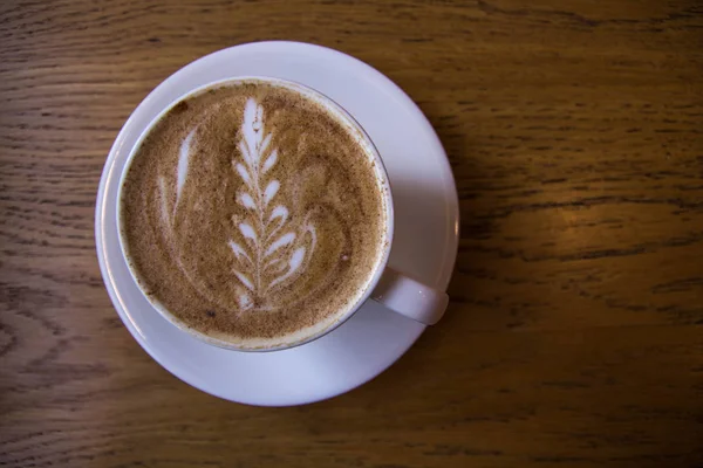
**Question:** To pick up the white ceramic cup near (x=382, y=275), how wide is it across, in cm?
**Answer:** 8.8 centimeters

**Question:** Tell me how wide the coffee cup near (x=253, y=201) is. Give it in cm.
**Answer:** 10.2 centimeters

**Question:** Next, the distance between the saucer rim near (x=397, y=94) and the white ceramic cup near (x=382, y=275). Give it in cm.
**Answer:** 8.4 centimeters

